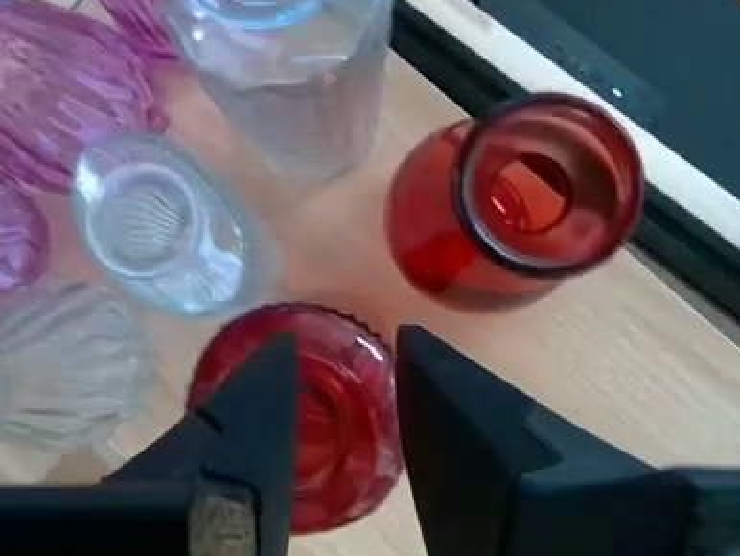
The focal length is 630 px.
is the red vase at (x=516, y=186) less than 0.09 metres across yes
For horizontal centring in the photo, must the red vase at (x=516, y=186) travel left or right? left
